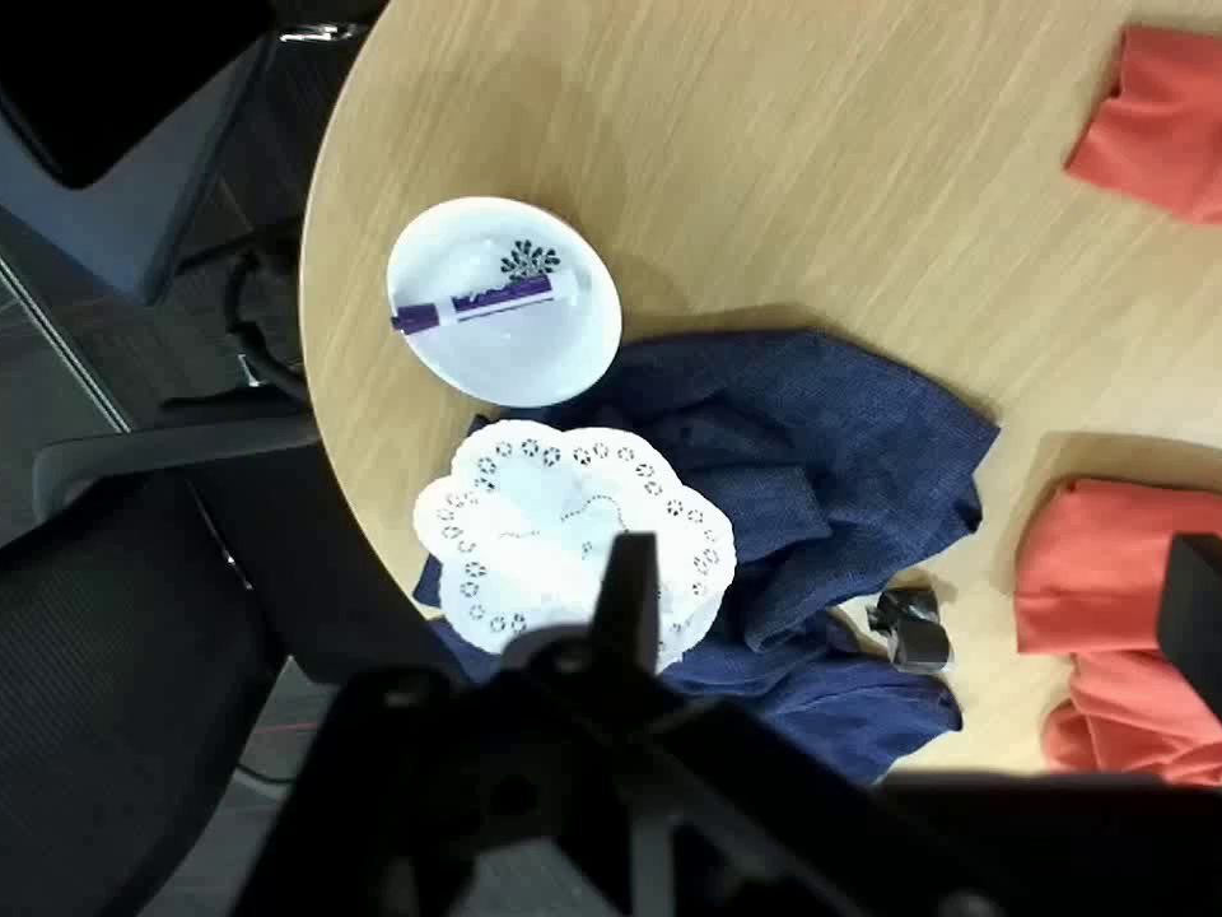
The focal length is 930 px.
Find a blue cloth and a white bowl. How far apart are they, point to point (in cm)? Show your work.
Blue cloth: at (829, 447), depth ≈ 69.2 cm
White bowl: at (523, 358), depth ≈ 64.4 cm
Offset across the image ≈ 22.4 cm
Depth offset = 69.2 − 64.4 = 4.8 cm
Straight-line distance = √(offset across the image² + depth offset²) = √(22.4² + 4.8²) = 22.9 cm
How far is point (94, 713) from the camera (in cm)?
98.6
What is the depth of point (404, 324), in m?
0.588
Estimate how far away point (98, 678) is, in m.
0.993
